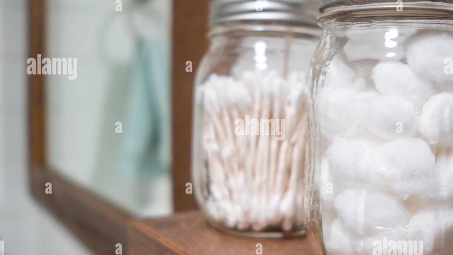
the cotton ball @ x=369, y=211–the glass mason jar with cotton balls @ x=400, y=126 distance (m) = 0.036
distance from the point at x=251, y=116 to the point at x=263, y=127 (m) = 0.009
camera-to-point at x=263, y=127 distance (m) = 0.346
estimated depth of the cotton ball @ x=369, y=211 (m) = 0.260
d_depth(the point at x=251, y=116, the point at x=448, y=146) (m) = 0.088
the glass mason jar with cotton balls @ x=400, y=126 camera distance (m) = 0.257
the point at x=251, y=86 camera distance (m) = 0.348
point-to-point distance the point at x=251, y=86–the point at x=448, y=146 (m) = 0.124
